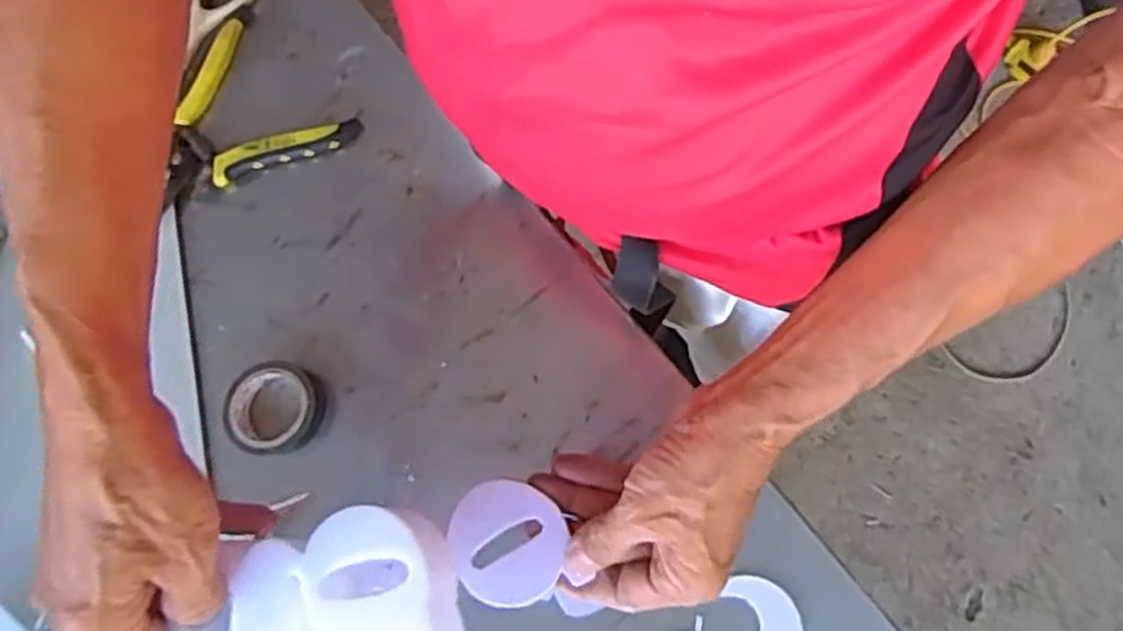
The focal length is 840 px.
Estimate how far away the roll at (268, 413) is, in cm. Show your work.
Edge pixels: (223, 409), (326, 409)
True span ≈ 6.5 cm
Apparent span = 326 - 223 = 103 px
Distance = focal length · true span / apparent span = 840 · 6.5 / 103 = 53.0 cm
